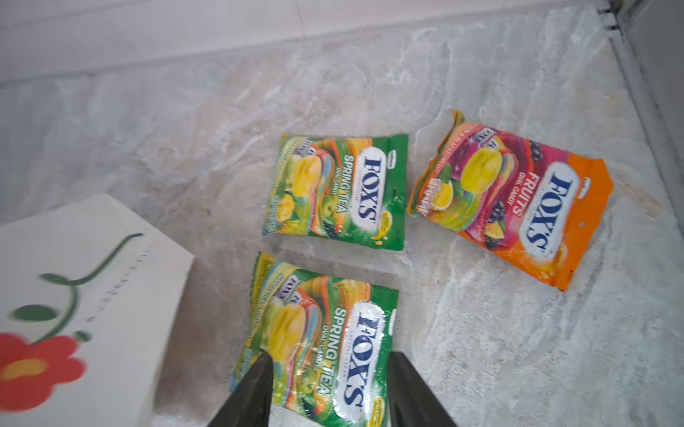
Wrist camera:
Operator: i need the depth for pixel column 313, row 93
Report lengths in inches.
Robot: 14.0
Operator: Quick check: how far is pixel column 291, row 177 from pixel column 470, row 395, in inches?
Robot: 10.7
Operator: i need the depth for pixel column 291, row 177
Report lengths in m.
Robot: 0.281
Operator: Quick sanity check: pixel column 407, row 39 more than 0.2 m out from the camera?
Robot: Yep.
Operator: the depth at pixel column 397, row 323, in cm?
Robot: 24.9
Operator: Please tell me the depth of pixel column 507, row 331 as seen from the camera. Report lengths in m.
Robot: 0.230
